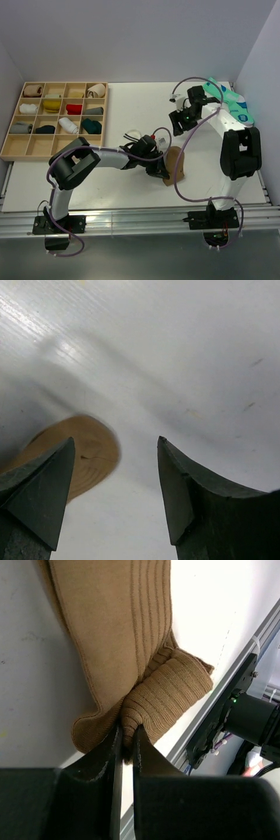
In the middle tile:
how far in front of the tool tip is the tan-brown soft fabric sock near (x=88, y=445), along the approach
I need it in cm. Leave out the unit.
4.1

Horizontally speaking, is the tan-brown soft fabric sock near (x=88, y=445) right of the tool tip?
No.

